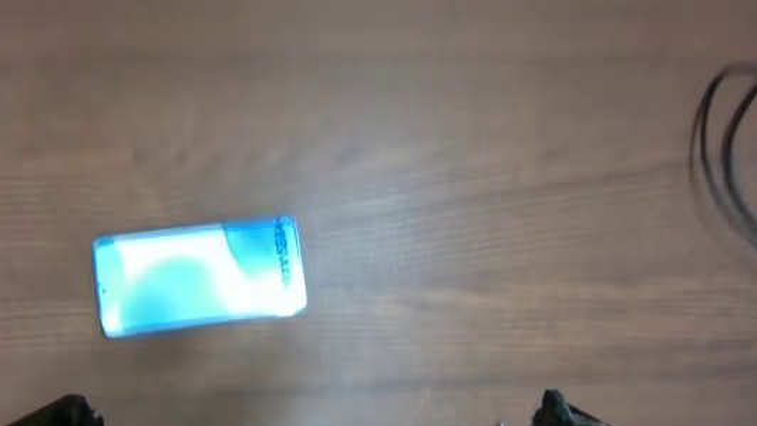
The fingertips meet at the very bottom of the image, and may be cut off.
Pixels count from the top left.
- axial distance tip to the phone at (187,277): 242 millimetres
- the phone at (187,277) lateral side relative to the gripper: Left
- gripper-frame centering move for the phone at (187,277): 102 millimetres left and 98 millimetres down
